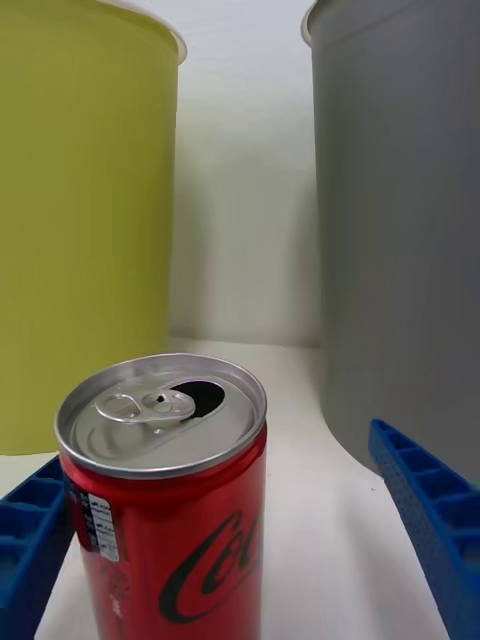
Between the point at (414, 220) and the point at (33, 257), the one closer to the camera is the point at (414, 220).
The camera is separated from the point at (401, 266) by 0.168 m.
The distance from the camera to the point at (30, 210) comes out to 0.182 m.
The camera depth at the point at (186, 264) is 0.374 m.
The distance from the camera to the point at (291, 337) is 0.381 m.
